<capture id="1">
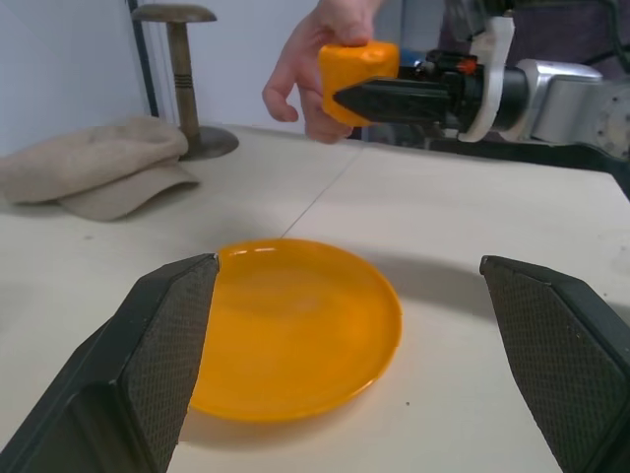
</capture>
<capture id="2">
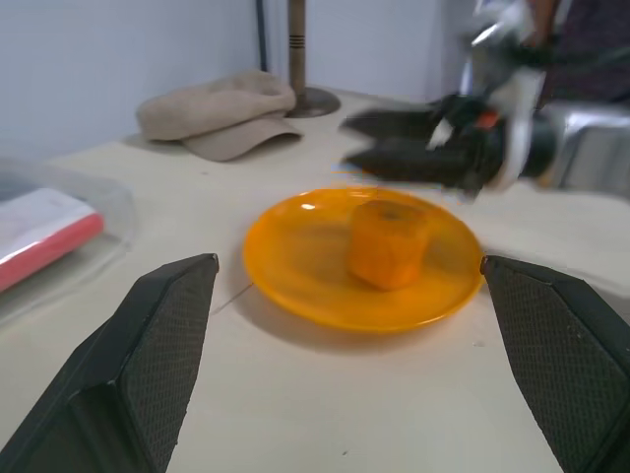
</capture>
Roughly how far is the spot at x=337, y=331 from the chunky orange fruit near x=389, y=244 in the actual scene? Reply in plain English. That's roughly 71 millimeters.
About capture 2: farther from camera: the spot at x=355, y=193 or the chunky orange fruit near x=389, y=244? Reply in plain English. The spot at x=355, y=193 lies farther out.
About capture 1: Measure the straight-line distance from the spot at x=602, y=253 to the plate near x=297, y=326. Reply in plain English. Around 343 millimeters, point to point.
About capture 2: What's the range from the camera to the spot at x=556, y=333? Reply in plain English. 73 millimeters or so.
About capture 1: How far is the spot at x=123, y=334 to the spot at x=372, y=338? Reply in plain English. About 238 millimeters apart.
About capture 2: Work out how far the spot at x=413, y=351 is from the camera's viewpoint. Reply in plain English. I'd say 253 millimeters.
